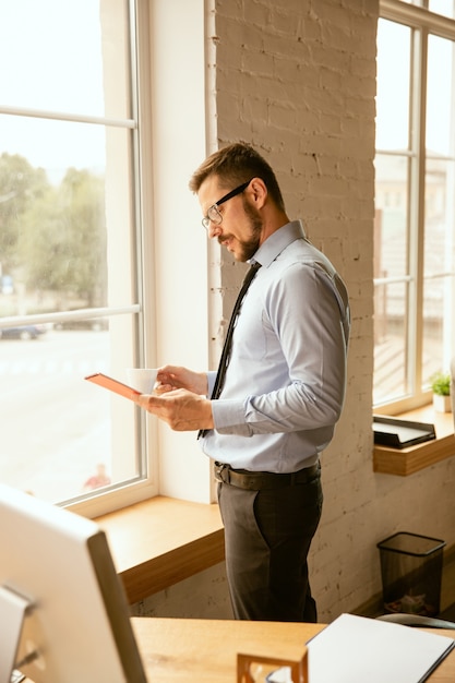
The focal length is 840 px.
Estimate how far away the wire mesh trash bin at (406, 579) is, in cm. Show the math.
Endpoints: (409, 532), (409, 613)
Real size ≈ 34.3 cm
Size in pixels = 613 − 532 = 81 px
Depth = focal length × real size / size in pixels = 840 × 34.3 / 81 = 355.7 cm
